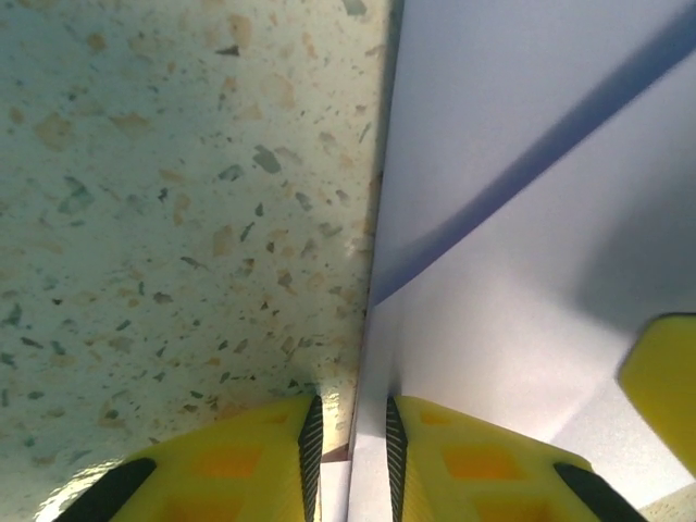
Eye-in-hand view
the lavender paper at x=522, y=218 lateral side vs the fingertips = right
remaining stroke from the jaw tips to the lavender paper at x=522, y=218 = 1.7cm
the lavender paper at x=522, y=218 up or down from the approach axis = up
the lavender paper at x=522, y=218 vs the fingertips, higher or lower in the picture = higher
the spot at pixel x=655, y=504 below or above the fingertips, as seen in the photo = below
